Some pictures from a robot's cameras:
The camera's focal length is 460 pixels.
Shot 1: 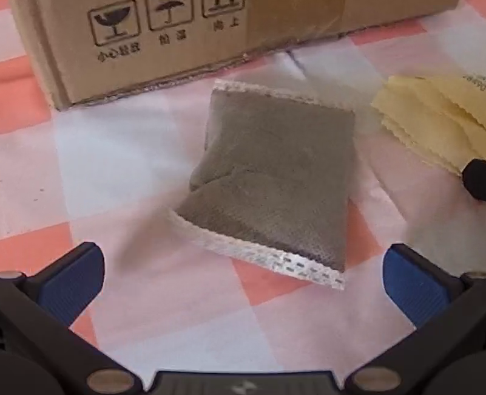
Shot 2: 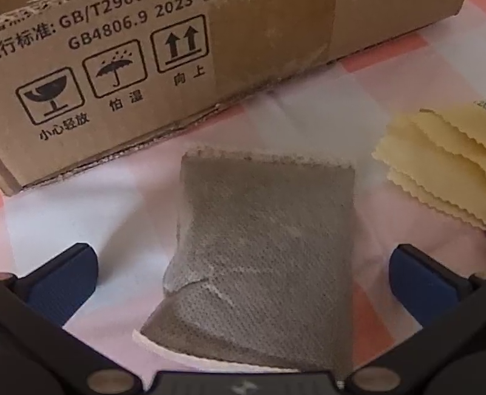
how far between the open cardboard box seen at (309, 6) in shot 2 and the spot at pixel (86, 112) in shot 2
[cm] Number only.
9.1
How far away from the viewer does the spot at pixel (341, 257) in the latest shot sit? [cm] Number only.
14.1
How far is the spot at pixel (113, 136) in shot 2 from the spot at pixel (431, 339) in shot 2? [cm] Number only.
13.4
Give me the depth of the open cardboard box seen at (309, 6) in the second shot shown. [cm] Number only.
15.9
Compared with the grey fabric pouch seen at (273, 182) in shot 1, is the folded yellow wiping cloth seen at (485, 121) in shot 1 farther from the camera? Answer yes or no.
yes
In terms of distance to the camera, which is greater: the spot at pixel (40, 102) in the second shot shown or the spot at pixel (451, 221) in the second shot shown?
spot at pixel (451, 221) in the second shot shown
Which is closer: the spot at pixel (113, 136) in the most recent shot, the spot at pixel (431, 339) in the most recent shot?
spot at pixel (431, 339) in the most recent shot
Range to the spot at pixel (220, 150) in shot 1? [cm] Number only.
17.1
